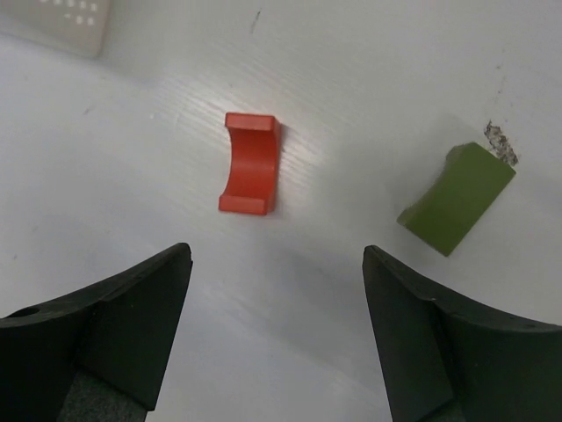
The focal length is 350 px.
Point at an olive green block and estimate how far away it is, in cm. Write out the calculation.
Location: (472, 179)
Edge pixels: (423, 239), (490, 153)
Apparent span = sqrt((490 - 423)^2 + (239 - 153)^2) = 109 px
Real span ≈ 5.9 cm
Distance from the camera = focal length * real span / apparent span = 350 * 5.9 / 109 = 18.9 cm
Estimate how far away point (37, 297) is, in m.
0.260
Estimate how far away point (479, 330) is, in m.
0.061
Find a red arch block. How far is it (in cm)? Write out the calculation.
Location: (250, 191)
Edge pixels: (246, 213), (254, 115)
Apparent span = sqrt((254 - 246)^2 + (213 - 115)^2) = 98 px
Real span ≈ 5.7 cm
Distance from the camera = focal length * real span / apparent span = 350 * 5.7 / 98 = 20.4 cm
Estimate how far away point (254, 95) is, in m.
0.227
